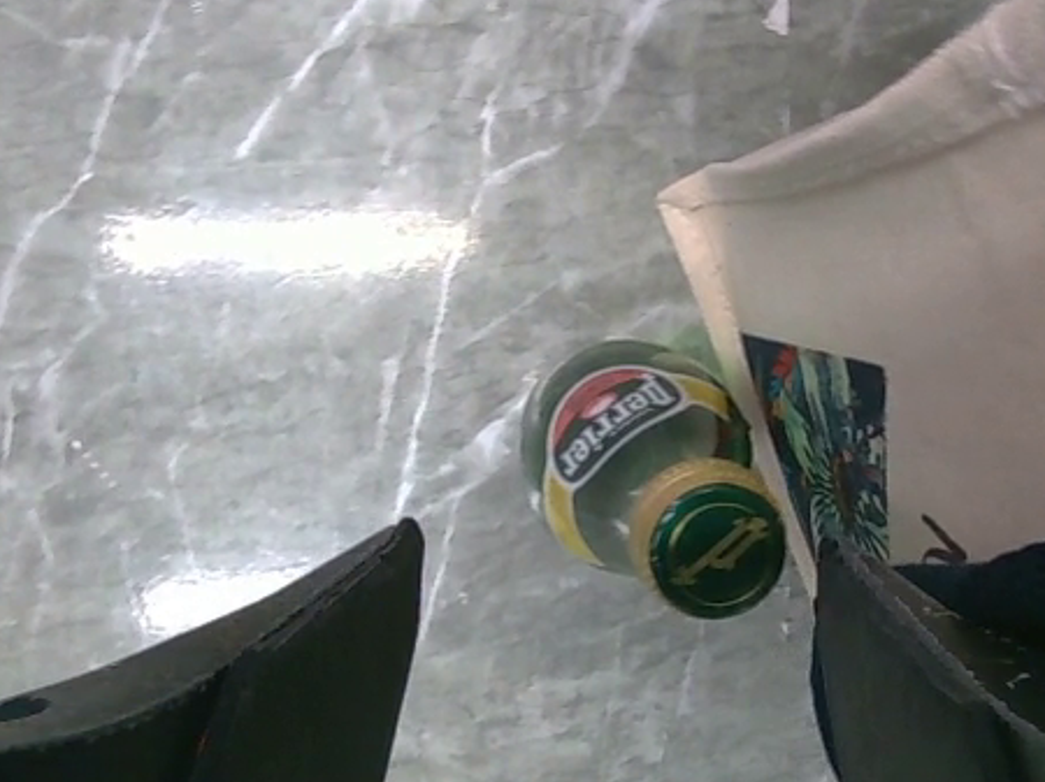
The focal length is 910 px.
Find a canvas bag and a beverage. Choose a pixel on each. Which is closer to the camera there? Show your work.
Canvas bag: pixel (960, 247), depth: about 13.6 cm
Beverage: pixel (639, 455), depth: about 20.2 cm
Depths: 13.6 < 20.2
Answer: canvas bag
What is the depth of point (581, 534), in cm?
21.9
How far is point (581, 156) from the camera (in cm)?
32.8
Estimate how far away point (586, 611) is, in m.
0.351
